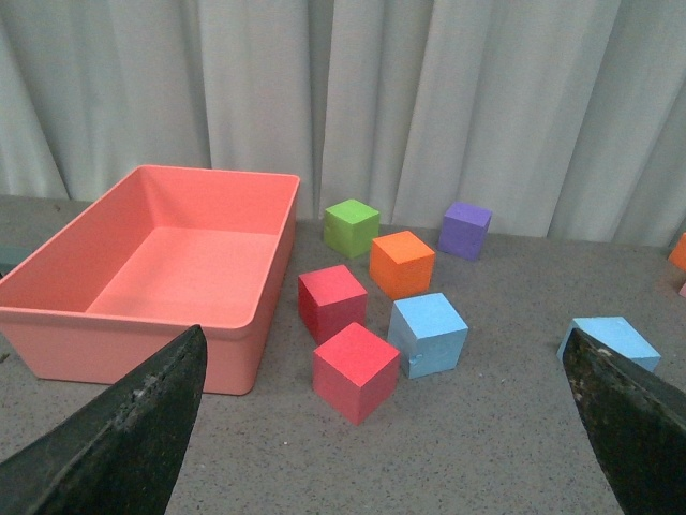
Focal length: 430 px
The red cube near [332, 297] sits 363 mm from the gripper's fingertips.
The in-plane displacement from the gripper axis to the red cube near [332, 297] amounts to 20 mm left and 197 mm down.
